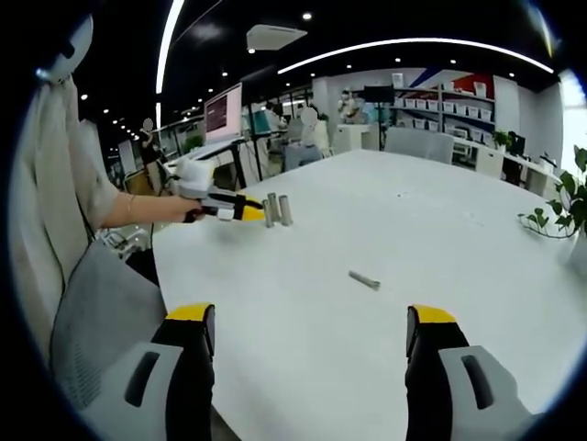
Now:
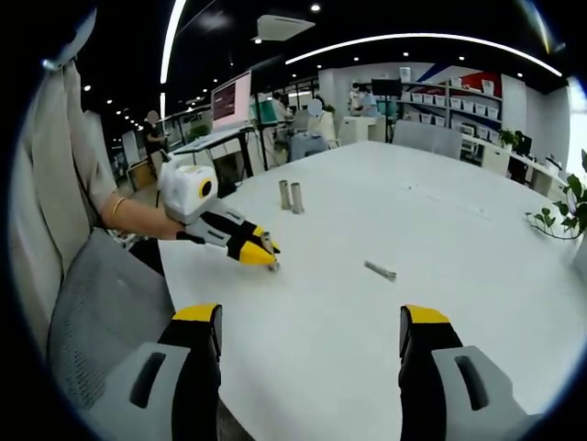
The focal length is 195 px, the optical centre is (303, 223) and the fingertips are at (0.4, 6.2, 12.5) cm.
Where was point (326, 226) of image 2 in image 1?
[314, 237]
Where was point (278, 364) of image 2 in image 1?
[267, 369]
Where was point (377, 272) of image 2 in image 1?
[361, 282]
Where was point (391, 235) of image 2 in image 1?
[378, 244]
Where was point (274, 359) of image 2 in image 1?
[264, 364]
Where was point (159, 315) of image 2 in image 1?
[155, 324]
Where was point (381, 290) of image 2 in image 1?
[365, 300]
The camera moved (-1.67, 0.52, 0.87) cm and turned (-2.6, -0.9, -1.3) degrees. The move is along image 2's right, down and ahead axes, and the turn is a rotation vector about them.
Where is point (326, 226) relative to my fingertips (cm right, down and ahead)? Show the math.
In image 1: (314, 237)
Lens distortion: small
Without the rotation = (314, 237) rotated by (2.6, 0.9, 1.3) degrees = (317, 228)
Disparity in x = 317 - 326 = -9 px, too small to triangulate
Depth by eye ~ 36.5 cm
Right of the camera = (x - centre x) * depth / focal length = (326 - 303) * 36.5 / 195 = 4.3 cm
Down from the camera = (y - centre y) * depth / focal length = (226 - 223) * 36.5 / 195 = 0.6 cm
From the fingertips = (right, down, depth) - fingertips = (4.3, 0.6, 36.5) - (0.4, 6.2, 12.5) = (3.9, -5.6, 24.0) cm
Between the fingers? no
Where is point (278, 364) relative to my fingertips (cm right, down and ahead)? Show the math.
In image 1: (267, 369)
Lens distortion: too large to triangulate
Depth by eye ~ 16.3 cm
Right of the camera ~ -2.7 cm
Down from the camera ~ 14.6 cm
From the fingertips = (right, down, depth) - fingertips = (-2.7, 14.6, 16.3) - (0.4, 6.2, 12.5) = (-3.1, 8.4, 3.8) cm
Between the fingers? no
